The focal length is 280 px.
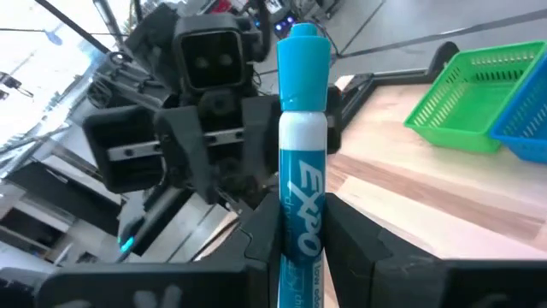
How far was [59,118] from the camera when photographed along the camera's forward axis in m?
3.765

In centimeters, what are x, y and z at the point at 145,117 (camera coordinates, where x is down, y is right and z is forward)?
(-2.9, -9.7, 20.9)

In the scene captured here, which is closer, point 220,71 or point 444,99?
point 220,71

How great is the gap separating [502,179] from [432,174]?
0.081 meters

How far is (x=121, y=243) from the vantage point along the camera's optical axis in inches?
36.98

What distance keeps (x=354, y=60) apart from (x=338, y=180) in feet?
8.670

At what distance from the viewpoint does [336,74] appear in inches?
115.81

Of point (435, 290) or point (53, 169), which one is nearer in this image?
point (435, 290)

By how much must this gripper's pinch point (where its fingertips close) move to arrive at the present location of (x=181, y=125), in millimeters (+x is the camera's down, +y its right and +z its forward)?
(-38, -71, 72)

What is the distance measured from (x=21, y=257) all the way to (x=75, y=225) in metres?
0.693

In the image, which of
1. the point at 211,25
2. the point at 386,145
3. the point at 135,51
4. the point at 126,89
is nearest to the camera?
the point at 211,25

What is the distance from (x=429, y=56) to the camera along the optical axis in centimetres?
199.9

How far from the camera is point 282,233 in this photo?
0.095 metres

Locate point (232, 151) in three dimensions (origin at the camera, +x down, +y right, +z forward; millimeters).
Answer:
(-4, -33, 221)

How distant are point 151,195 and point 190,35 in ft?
3.155

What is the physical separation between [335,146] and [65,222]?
4.872m

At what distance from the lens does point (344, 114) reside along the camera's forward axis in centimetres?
61.5

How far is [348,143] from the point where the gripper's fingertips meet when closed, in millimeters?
481

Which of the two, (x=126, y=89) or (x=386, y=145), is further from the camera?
(x=386, y=145)

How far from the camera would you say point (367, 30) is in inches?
122.25

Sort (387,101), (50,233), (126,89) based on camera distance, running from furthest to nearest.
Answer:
(50,233)
(387,101)
(126,89)

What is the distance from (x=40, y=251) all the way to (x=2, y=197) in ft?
2.798

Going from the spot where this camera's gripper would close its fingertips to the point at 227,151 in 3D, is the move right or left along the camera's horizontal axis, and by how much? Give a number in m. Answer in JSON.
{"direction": "left", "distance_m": 0.048}

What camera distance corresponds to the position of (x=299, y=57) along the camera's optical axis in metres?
0.085

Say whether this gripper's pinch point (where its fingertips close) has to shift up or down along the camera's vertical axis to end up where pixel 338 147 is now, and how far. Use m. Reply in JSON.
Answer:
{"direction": "up", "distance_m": 0.025}

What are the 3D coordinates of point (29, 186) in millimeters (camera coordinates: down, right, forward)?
(358, -2896, 3248)

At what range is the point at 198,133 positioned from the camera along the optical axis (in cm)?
18.0
